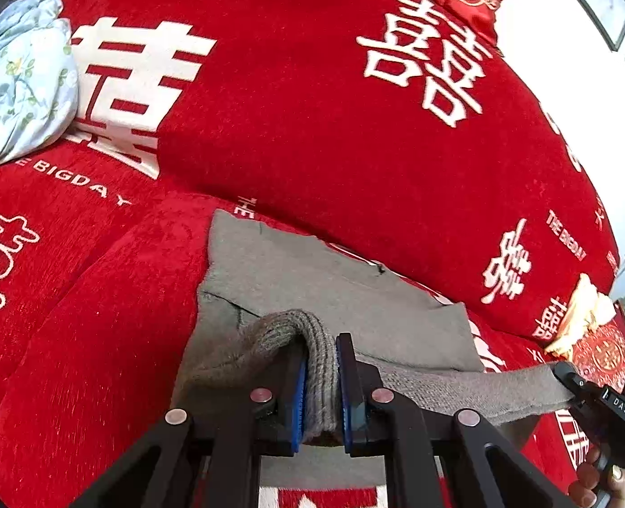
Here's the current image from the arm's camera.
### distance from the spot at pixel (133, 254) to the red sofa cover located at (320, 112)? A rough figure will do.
approximately 32cm

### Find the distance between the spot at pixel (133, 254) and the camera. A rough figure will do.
approximately 27cm

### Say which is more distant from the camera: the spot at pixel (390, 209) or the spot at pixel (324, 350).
the spot at pixel (390, 209)

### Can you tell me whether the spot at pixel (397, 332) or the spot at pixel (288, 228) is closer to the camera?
the spot at pixel (397, 332)

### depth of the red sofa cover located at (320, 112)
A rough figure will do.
approximately 38cm

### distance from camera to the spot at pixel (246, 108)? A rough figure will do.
approximately 37cm

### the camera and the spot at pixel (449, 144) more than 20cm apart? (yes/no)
yes

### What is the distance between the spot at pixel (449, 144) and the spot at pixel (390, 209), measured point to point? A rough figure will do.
approximately 16cm

